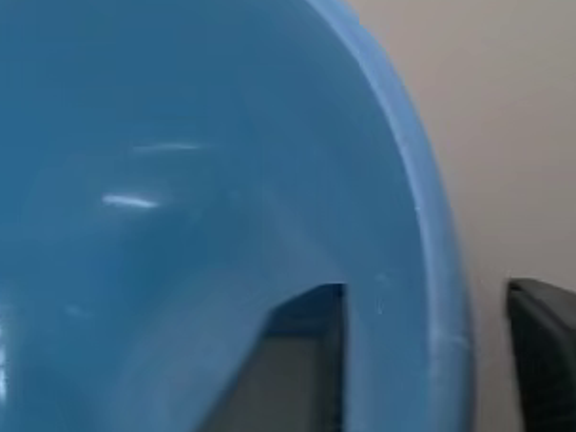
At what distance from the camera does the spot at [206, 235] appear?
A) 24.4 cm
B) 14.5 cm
B
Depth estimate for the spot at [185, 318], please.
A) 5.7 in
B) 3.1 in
A
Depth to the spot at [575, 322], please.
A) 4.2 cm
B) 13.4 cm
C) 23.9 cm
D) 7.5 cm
D
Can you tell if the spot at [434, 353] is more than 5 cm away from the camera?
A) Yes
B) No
A
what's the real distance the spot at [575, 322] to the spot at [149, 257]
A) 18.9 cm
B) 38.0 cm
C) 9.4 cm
C
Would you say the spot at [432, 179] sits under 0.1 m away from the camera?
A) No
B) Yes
B
